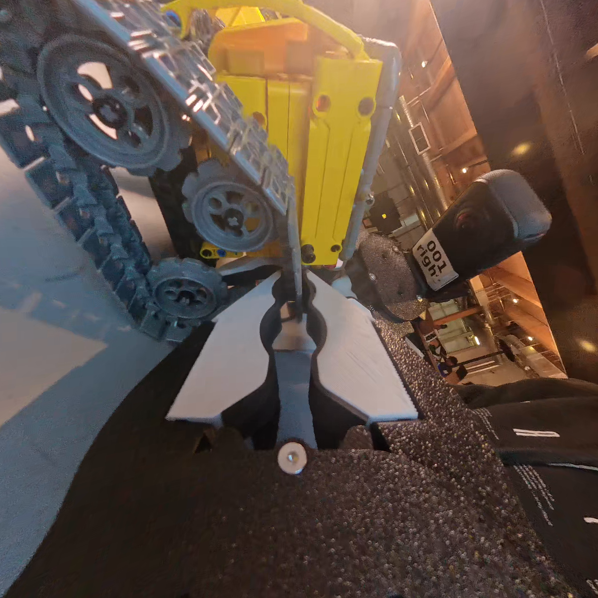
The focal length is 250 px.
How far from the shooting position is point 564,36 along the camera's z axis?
2.488 m

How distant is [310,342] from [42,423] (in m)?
0.115

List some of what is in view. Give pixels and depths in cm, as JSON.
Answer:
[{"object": "grey table", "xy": [48, 372], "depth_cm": 9.3}, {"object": "toy vehicle", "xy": [323, 145], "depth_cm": 10.0}]

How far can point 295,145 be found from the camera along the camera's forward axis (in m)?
0.101

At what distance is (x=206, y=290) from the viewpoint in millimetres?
128

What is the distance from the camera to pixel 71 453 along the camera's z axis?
0.089m

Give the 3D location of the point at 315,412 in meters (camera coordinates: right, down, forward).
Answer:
(0.005, 0.036, 0.079)

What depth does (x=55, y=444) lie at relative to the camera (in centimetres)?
8.7

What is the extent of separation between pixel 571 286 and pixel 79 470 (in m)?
4.802

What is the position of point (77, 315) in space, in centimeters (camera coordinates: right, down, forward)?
(-9.5, 0.7, 10.8)

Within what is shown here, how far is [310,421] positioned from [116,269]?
0.648 ft

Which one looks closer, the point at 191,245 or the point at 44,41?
the point at 44,41

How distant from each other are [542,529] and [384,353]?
18.6cm

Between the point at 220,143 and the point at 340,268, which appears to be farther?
the point at 340,268

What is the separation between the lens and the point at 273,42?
8.4 centimetres

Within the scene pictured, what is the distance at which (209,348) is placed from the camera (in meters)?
0.084

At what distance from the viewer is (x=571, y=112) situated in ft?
8.766

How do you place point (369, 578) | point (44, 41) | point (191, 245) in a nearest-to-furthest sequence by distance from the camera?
point (369, 578), point (44, 41), point (191, 245)
